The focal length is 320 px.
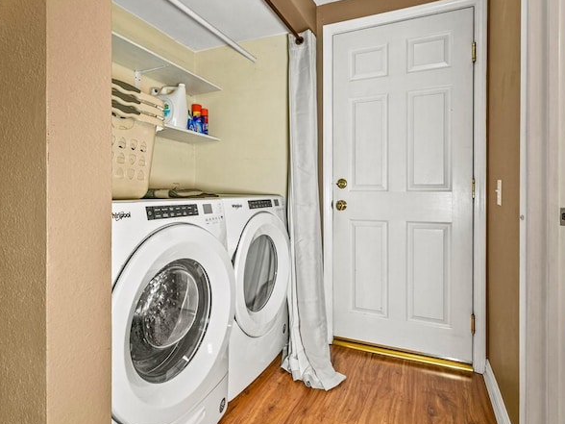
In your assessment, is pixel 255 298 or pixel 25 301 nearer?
pixel 25 301

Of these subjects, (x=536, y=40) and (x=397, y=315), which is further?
(x=397, y=315)

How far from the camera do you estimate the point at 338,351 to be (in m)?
2.07

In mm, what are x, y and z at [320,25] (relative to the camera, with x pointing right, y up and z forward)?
(253, 1239, 2128)

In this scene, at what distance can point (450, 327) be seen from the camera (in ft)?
6.16

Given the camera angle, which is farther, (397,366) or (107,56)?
(397,366)

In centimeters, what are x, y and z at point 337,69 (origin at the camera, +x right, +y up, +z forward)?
(36, 93, 210)

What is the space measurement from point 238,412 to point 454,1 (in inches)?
96.3

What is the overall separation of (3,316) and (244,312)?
94 centimetres

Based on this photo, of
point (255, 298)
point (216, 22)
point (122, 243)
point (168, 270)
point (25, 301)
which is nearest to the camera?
point (25, 301)

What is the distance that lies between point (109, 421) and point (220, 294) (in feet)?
1.89

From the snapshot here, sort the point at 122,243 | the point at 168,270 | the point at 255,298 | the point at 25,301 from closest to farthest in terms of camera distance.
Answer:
the point at 25,301 → the point at 122,243 → the point at 168,270 → the point at 255,298

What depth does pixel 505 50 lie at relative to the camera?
4.38ft

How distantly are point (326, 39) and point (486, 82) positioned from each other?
999 mm

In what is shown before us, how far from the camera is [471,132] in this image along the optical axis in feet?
5.89

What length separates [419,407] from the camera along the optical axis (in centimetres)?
151

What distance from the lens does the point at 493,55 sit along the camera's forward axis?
5.29 feet

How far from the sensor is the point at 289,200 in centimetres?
198

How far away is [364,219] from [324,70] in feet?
3.34

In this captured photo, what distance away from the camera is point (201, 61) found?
7.98 feet

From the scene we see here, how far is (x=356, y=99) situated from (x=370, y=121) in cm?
17

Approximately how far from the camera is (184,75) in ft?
6.65

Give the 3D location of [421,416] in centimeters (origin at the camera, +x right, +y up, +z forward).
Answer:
(63, -93, 145)
